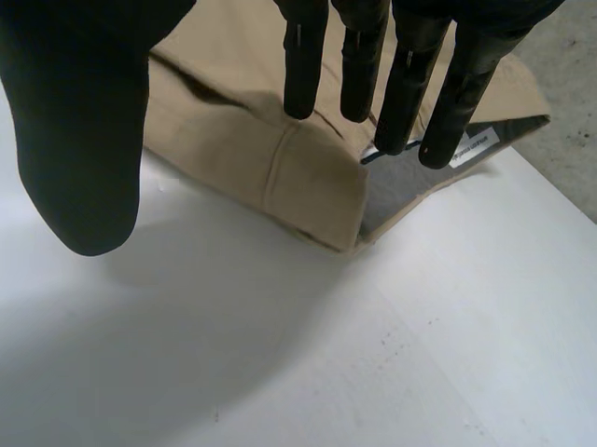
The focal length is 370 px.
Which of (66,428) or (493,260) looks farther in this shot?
(493,260)

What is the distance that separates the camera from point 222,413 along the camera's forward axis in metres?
0.111

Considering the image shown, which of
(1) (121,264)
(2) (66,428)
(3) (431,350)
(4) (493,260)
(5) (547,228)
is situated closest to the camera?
(2) (66,428)

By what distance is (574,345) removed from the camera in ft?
0.820

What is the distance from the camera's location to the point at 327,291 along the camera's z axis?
164mm

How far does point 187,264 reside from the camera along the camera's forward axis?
0.447ft

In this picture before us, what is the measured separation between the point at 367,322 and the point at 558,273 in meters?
0.255

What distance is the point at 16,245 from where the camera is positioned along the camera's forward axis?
0.365 feet

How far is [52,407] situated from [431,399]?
0.138 m

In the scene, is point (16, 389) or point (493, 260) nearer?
point (16, 389)

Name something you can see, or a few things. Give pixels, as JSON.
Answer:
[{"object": "white label", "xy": [471, 150]}]

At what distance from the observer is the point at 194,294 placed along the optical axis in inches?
5.16

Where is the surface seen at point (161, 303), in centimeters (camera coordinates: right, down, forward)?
(-4.5, 2.8, 12.3)

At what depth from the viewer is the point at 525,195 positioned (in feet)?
1.437

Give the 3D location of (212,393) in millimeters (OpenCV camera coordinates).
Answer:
(-26, 54, 113)

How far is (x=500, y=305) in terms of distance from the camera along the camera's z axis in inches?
9.12

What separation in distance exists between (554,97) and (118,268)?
0.661m
